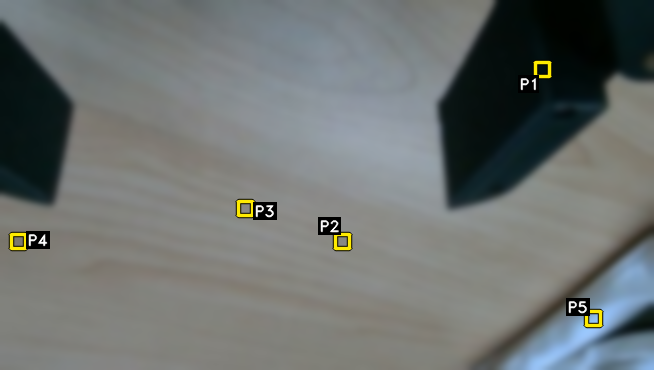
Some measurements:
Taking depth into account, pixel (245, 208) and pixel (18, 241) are 8.8 centimetres apart.
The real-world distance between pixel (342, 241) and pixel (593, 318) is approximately 12.4 centimetres.
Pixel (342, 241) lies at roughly 19.1 centimetres from the camera.
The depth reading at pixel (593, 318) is 22.0 centimetres.
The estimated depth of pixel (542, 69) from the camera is 6.6 centimetres.
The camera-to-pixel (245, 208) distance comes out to 17.4 centimetres.
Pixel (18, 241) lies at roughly 17.3 centimetres from the camera.
